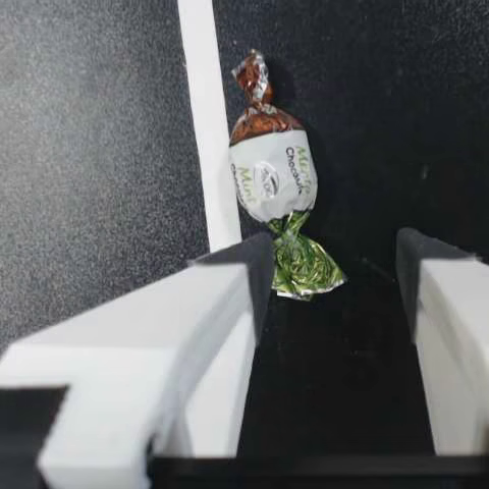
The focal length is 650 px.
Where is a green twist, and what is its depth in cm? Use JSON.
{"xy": [307, 272], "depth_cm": 15.6}
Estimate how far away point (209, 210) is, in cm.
17.2
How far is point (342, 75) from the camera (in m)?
0.17
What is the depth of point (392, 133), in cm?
16.8
